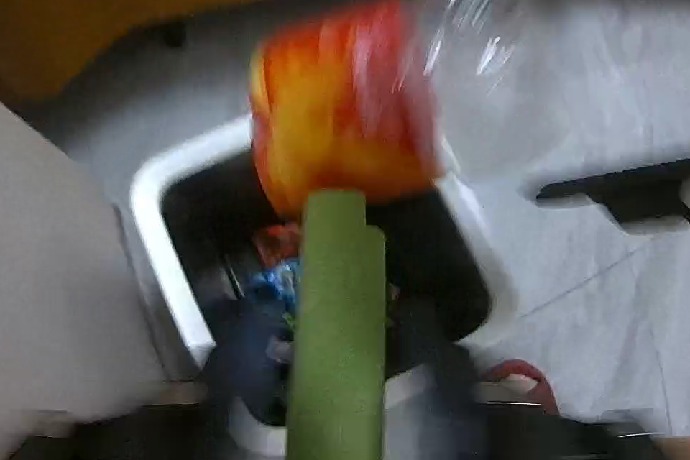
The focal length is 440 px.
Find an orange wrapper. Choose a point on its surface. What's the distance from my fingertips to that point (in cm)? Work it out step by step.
Where the fingertips would meet: pixel (331, 320), depth ≈ 13.1 cm
Orange wrapper: pixel (341, 93), depth ≈ 13.8 cm
Forward = object depth - fingertip depth = 13.8 - 13.1 = 0.7 cm
Right of the fingertips ≈ 0.3 cm
Down from the fingertips ≈ -7.0 cm
Total distance = √(forward² + right² + down²) = √(0.7² + 0.3² + (-7.0)²) = 7.0 cm
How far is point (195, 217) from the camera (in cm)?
36.6
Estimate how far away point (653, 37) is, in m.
0.724
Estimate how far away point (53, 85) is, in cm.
45.7
